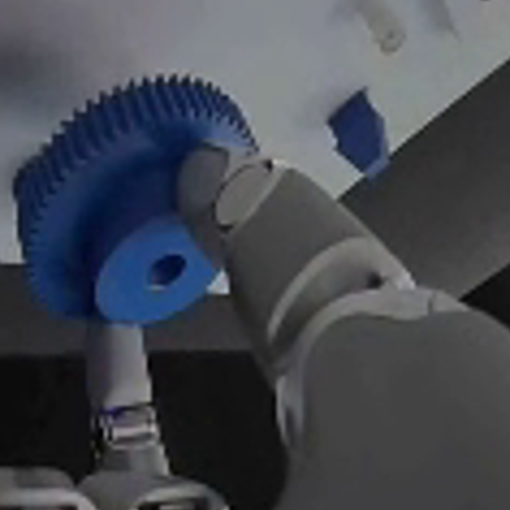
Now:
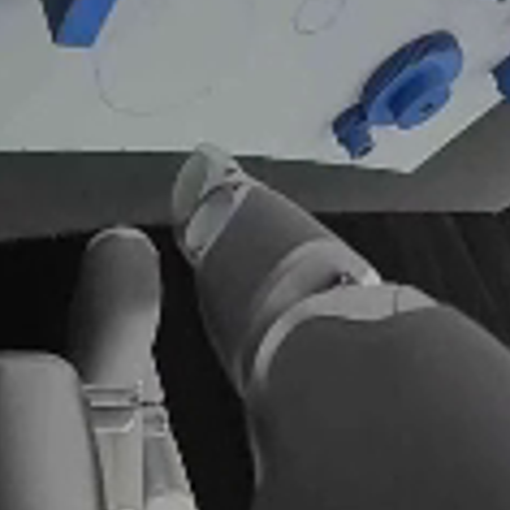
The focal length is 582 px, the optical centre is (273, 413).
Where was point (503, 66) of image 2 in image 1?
[348, 113]
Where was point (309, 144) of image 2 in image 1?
out of view
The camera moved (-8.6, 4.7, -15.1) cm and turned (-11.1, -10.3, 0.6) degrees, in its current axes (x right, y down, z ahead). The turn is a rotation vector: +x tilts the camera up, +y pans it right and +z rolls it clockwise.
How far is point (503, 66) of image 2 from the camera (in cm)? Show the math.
Match in image 1: (348, 113)
Lens distortion: too large to triangulate
Depth by eye ~ 33.2 cm
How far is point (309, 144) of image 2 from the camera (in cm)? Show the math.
Match in image 1: out of view, so can't triangulate
Depth by eye ~ 31.6 cm
